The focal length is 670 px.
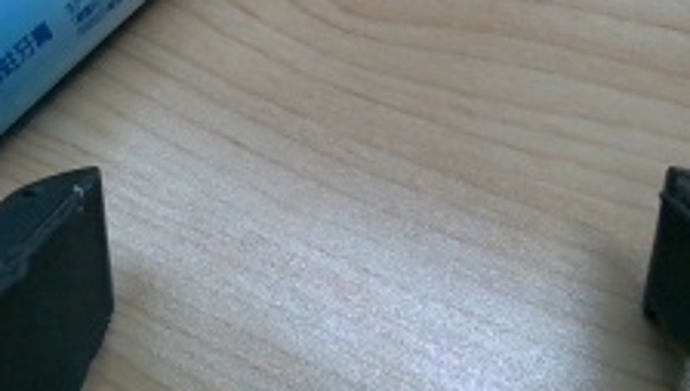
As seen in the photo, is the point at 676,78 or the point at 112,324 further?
the point at 676,78

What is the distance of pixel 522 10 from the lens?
131 mm

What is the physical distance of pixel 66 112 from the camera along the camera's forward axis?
4.69 inches

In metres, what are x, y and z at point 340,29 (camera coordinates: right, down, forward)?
(-0.001, -0.032, 0.128)

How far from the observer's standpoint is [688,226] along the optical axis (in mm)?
80

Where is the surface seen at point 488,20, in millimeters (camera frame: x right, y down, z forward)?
(28, -34, 130)

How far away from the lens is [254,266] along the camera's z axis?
4.23 inches

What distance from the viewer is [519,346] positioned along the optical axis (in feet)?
0.339

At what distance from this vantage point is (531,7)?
13.1cm

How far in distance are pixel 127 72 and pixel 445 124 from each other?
0.059 m

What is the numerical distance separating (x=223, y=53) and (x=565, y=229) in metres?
0.069

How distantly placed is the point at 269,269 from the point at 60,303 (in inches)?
1.48

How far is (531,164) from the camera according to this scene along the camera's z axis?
0.382ft

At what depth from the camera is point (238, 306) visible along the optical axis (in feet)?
0.344

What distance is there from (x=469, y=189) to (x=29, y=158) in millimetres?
77

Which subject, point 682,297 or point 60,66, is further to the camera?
point 60,66

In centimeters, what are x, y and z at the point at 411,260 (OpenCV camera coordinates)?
(1.1, 1.0, 10.9)

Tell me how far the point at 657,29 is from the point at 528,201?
4.7 cm

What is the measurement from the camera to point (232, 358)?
101 mm

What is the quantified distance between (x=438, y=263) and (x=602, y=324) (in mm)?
26

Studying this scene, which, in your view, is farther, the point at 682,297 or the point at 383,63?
the point at 383,63

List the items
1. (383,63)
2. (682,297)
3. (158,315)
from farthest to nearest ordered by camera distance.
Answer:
1. (383,63)
2. (158,315)
3. (682,297)

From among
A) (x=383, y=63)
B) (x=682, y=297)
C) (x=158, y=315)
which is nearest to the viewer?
(x=682, y=297)
